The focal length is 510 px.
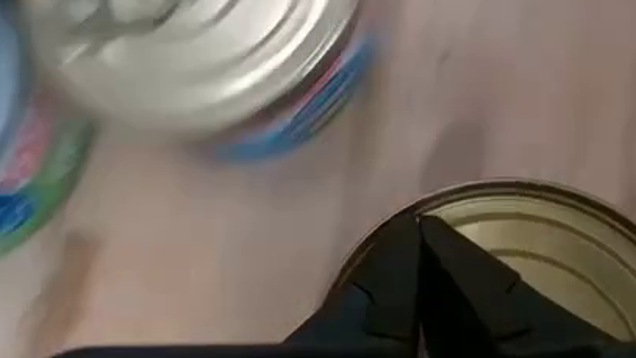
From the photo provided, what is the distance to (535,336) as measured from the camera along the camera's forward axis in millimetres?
57

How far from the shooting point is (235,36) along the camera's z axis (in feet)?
0.37

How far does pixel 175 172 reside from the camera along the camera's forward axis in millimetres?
155

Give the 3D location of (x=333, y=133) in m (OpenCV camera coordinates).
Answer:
(0.005, -0.013, 0.148)

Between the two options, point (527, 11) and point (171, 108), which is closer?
point (171, 108)

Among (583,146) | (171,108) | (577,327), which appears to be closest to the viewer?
(577,327)

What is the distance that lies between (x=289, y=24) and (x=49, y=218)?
99mm

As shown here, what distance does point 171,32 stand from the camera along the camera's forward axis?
11.6cm

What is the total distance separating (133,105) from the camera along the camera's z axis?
0.11m

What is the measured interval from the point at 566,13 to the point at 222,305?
0.427 feet

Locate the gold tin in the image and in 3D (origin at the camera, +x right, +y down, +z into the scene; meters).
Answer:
[552, 258], at (0.061, 0.021, 0.126)

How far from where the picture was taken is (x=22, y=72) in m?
0.14

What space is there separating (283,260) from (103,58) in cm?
6.8

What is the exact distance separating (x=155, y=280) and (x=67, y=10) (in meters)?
0.07

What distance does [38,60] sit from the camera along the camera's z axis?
0.12m

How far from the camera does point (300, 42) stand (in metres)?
0.11

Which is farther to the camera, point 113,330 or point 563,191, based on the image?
point 113,330

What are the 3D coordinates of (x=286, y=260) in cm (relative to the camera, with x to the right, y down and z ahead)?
(-0.8, 2.2, 14.4)
